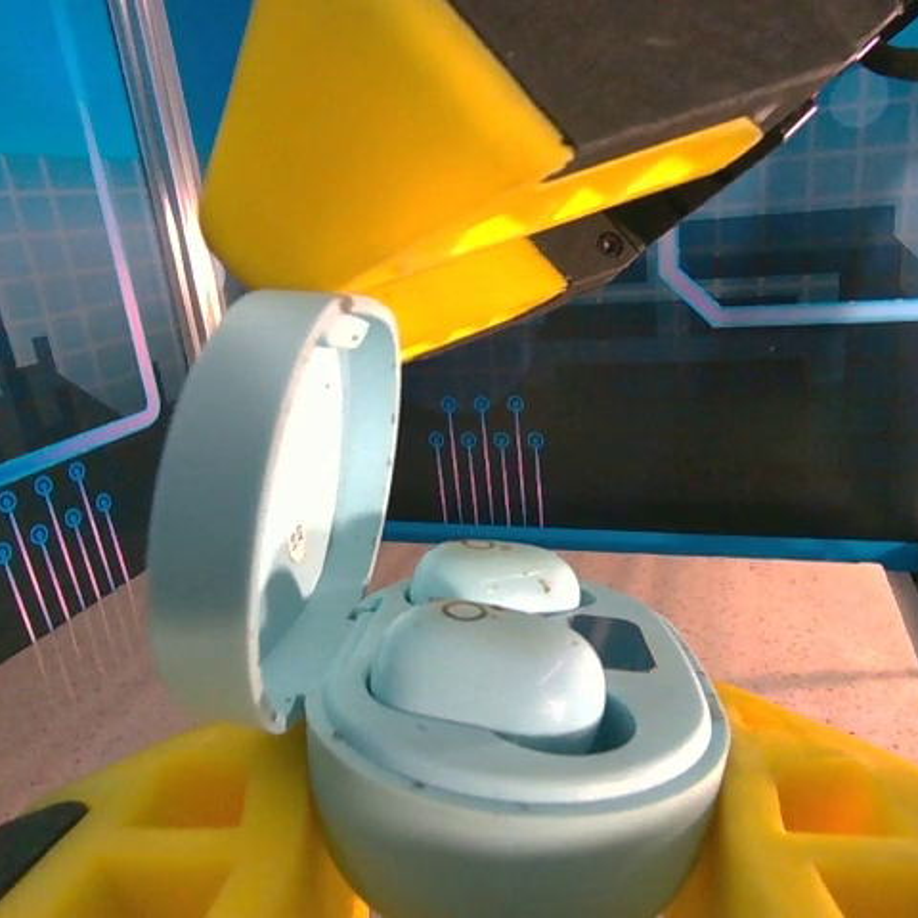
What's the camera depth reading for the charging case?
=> 58mm.
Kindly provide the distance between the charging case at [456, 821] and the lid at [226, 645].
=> 23mm.
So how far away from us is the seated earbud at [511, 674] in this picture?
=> 66mm.
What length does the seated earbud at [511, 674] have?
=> 22mm.
